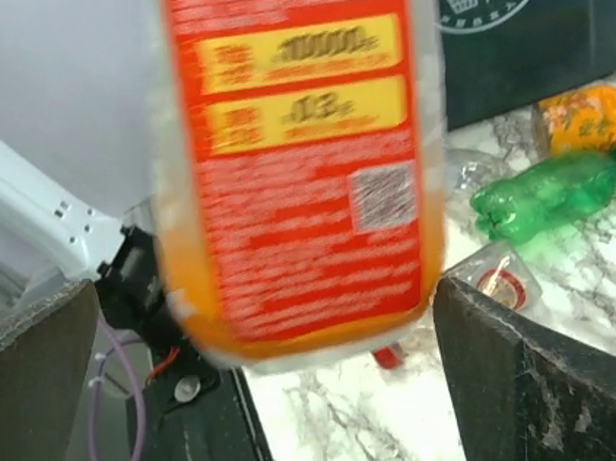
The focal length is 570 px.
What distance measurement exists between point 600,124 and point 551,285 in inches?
6.34

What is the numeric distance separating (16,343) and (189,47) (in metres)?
0.064

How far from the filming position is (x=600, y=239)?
0.511m

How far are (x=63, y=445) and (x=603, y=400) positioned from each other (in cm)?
10.9

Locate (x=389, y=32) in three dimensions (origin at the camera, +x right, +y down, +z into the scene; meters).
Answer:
(0.016, -0.039, 0.113)

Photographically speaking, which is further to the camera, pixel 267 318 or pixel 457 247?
pixel 457 247

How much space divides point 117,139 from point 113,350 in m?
0.303

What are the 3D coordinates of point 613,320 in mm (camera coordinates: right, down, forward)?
(242, 71, 461)

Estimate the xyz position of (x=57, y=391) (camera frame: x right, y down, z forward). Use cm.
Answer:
(-5.4, 3.5, 12.2)

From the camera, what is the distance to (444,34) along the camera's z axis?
57.5cm

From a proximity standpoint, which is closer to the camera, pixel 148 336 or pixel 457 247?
pixel 457 247

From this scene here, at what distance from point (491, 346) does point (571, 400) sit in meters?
0.030

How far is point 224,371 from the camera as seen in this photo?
1.945 feet

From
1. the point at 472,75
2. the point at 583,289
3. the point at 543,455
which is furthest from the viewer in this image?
the point at 472,75

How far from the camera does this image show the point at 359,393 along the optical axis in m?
0.514

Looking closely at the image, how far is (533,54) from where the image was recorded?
0.598 m

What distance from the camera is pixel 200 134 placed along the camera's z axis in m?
0.111

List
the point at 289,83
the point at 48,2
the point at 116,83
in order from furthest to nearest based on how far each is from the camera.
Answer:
1. the point at 116,83
2. the point at 48,2
3. the point at 289,83

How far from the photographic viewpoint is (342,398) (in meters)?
0.519

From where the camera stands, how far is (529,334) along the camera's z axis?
101 millimetres

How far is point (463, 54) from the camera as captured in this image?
595mm

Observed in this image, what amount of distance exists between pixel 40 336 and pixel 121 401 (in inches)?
22.07

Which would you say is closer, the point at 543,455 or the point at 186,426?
the point at 543,455
